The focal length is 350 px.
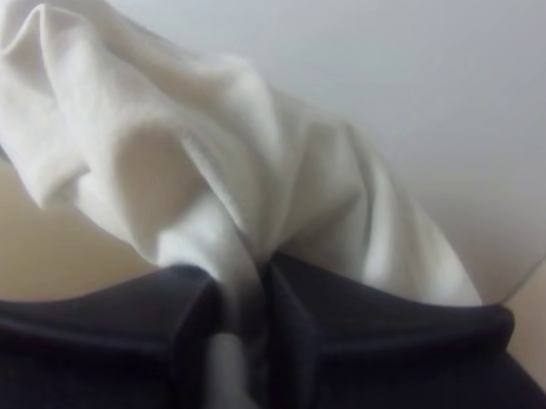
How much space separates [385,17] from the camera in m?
0.376

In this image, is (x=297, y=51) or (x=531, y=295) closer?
(x=297, y=51)

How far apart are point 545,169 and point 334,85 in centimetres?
37.6

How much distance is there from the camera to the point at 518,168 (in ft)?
1.479

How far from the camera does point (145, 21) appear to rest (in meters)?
0.419

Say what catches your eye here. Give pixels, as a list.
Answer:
- t-shirt [164, 137]

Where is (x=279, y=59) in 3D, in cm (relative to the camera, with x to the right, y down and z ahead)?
(1.0, -18.6, 42.7)

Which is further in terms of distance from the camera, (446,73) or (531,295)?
(531,295)

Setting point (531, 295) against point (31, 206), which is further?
point (531, 295)

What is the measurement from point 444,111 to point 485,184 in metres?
0.144

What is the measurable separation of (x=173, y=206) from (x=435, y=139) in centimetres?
44.8

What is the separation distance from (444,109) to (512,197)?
205mm

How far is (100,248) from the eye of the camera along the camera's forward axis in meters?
0.458

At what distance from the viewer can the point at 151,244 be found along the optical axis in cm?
9.4

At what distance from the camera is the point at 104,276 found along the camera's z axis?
0.429 m

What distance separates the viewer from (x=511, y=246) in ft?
1.737

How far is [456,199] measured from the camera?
1.632 feet

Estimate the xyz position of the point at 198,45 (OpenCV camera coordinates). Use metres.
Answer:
(-0.097, -0.211, 0.430)
